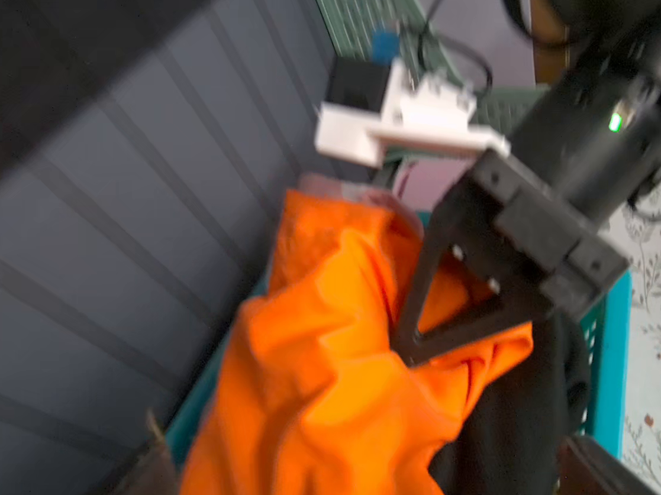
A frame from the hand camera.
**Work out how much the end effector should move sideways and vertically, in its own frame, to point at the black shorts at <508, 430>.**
Right: 6.5 centimeters, down: 6.7 centimeters.

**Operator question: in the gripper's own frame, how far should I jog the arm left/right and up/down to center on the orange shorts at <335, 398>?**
Left: 1.1 centimeters, down: 4.2 centimeters.

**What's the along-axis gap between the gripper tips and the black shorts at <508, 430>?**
5.8 centimeters.

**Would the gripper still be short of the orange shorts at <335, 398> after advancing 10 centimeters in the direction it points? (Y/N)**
N.

